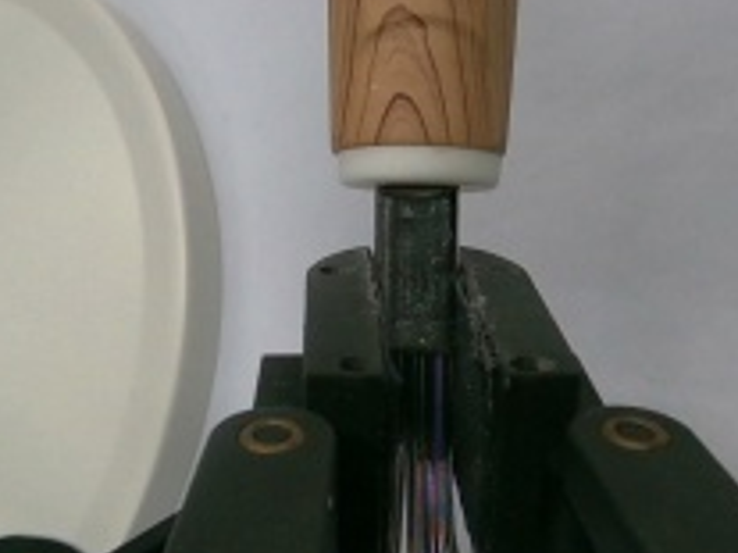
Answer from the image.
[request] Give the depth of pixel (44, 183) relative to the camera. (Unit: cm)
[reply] 18.7
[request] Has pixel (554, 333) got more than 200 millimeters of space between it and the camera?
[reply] no
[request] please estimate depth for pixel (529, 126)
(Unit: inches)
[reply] 6.0
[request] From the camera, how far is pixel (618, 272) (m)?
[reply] 0.141
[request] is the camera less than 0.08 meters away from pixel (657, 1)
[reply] no
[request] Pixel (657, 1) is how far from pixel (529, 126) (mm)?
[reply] 33
